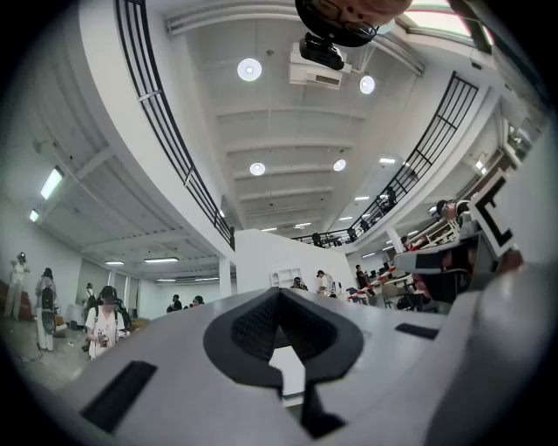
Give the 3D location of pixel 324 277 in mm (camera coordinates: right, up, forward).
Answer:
(1409, -1661, 3650)

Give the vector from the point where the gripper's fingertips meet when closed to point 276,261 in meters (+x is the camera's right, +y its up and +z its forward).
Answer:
(-0.039, -1.340, 4.390)

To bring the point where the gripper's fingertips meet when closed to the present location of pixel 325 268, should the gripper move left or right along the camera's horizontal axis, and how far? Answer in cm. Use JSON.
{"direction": "right", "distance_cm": 172.0}

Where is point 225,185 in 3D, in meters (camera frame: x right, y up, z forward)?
(-1.957, 1.392, 4.643)

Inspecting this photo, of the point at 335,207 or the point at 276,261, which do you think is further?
the point at 335,207

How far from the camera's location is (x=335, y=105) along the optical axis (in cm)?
367.4

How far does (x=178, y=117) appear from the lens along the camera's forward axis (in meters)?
1.88

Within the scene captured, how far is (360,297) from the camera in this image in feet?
12.34

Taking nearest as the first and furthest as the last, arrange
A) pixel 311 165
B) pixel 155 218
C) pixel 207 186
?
pixel 155 218
pixel 207 186
pixel 311 165

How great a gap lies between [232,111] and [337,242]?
25.877 feet

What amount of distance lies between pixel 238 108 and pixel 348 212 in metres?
9.21

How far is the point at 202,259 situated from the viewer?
4.04 meters

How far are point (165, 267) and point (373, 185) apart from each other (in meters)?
11.82

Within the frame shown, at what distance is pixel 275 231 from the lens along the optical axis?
10.08m

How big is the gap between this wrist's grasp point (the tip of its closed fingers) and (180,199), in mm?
2266

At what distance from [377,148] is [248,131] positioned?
5.25 metres

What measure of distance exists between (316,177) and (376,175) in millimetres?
3467

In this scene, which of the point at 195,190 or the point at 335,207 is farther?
the point at 335,207

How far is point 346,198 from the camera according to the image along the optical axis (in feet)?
23.76

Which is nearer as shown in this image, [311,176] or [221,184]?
[221,184]

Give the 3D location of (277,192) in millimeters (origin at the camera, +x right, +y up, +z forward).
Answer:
(-1, 1729, 7413)

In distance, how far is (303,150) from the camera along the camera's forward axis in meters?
5.49

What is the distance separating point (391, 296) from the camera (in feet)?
6.33

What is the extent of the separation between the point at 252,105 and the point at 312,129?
2536 millimetres

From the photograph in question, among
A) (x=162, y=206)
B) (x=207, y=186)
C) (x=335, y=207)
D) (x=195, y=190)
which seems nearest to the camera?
(x=162, y=206)

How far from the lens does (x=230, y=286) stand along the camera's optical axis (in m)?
3.30

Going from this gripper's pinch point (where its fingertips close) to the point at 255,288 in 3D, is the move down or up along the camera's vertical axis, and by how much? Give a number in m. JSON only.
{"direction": "down", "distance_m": 2.126}
